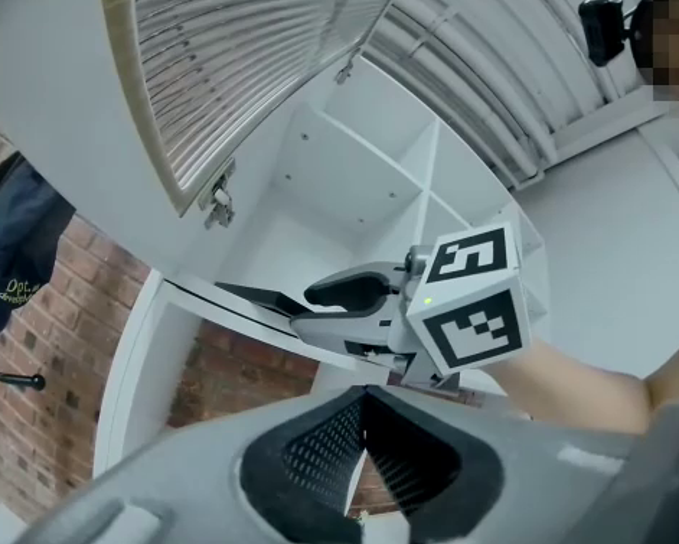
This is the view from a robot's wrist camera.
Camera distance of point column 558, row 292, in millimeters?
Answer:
775 mm.
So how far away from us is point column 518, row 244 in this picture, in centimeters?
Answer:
55.1 cm.
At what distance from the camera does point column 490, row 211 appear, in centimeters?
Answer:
67.8 cm.
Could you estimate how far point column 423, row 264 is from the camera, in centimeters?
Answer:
15.8 cm.
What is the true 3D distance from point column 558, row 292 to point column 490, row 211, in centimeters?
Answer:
64.3 cm.
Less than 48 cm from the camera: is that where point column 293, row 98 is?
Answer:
Yep.
